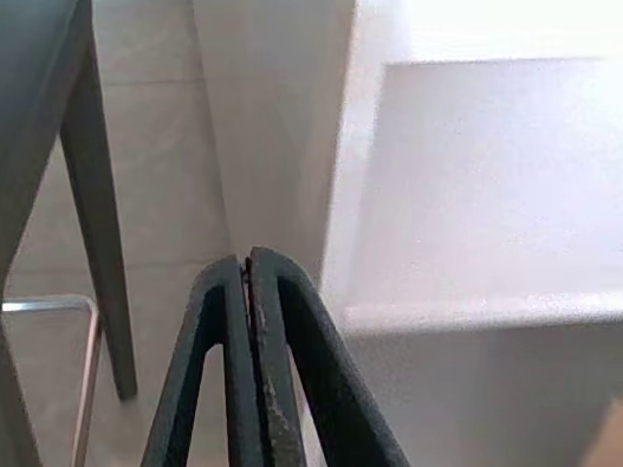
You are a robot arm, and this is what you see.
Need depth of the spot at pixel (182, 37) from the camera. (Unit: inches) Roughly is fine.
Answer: In this image, the depth of the spot at pixel (182, 37) is roughly 70 in.
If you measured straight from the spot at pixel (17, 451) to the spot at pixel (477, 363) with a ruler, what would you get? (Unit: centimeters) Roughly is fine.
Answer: The spot at pixel (477, 363) lies at a distance from the spot at pixel (17, 451) of about 63 cm.
